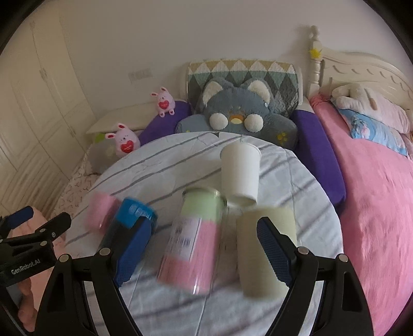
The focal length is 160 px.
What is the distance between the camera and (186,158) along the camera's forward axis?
0.35m

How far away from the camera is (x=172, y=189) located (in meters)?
0.30

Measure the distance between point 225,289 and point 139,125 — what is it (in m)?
1.13

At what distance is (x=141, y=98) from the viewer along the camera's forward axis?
4.192ft

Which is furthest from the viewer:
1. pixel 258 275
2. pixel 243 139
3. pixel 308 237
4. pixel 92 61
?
pixel 92 61

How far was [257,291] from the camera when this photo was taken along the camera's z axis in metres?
0.13

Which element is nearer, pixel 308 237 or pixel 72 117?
pixel 308 237

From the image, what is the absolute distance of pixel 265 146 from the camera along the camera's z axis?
1.099 ft

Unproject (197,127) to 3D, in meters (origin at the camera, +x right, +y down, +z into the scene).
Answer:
(-0.030, -0.259, 0.800)

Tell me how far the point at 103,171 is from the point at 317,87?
1600mm

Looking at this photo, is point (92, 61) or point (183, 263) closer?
point (183, 263)

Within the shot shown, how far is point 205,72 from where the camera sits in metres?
0.81

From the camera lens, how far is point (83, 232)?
256 mm

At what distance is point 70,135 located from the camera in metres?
1.31

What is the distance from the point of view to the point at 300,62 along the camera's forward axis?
671 millimetres

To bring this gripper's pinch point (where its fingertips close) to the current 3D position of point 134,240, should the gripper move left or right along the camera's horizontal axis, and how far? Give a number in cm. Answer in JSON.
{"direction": "left", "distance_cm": 4.3}

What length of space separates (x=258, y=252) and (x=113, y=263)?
0.453 ft

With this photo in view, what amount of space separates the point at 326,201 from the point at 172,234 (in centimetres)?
26.9

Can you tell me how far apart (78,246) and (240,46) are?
1203 mm

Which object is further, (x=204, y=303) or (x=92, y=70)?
(x=92, y=70)

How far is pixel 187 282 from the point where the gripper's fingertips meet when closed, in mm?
77

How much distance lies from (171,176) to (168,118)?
1.898ft

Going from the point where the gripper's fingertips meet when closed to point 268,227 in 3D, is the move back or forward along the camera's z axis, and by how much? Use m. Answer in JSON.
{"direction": "back", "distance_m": 0.035}

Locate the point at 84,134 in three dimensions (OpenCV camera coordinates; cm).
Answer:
(-146.0, -52.9, 151.1)

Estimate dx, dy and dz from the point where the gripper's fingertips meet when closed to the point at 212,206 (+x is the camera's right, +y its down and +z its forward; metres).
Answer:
(0.011, 0.000, 0.073)

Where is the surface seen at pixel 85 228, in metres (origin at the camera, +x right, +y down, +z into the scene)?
(-0.256, 0.111, 0.263)

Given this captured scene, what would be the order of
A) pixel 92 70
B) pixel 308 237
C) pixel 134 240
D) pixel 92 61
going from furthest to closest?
1. pixel 92 70
2. pixel 92 61
3. pixel 308 237
4. pixel 134 240
